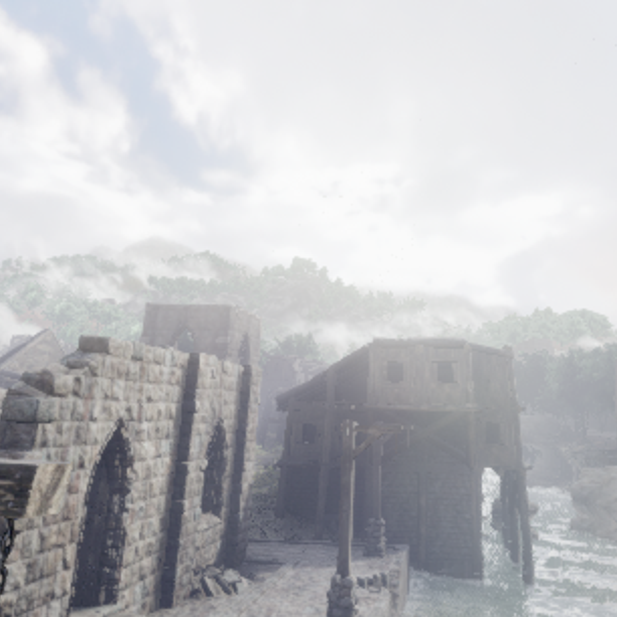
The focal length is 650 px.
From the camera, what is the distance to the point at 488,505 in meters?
51.6

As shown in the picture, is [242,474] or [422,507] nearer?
[242,474]

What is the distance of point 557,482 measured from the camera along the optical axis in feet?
209

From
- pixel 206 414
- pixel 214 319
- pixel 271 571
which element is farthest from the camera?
pixel 214 319

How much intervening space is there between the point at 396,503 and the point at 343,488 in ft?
51.9

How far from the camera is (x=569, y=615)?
2587cm

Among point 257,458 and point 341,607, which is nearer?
point 341,607

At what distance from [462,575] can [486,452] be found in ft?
17.5

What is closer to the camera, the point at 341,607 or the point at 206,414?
the point at 341,607

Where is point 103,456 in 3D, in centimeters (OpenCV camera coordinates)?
(-481, 344, 1732)

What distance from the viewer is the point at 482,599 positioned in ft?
89.9

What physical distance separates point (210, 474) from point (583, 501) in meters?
35.5

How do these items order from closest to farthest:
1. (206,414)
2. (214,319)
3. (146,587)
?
1. (146,587)
2. (206,414)
3. (214,319)

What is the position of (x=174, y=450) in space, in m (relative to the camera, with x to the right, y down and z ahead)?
(-3.61, 3.85, 19.85)

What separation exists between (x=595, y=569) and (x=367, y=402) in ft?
48.7

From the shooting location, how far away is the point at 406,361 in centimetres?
3101

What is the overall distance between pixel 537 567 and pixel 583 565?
118 inches

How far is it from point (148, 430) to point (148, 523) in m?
2.38

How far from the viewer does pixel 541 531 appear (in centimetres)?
4290

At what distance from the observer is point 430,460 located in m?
32.1

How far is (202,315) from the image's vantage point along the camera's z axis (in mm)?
43797

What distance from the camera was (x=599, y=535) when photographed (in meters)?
42.0

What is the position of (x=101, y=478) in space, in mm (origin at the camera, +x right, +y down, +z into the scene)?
(-4805, 3930, 17235)
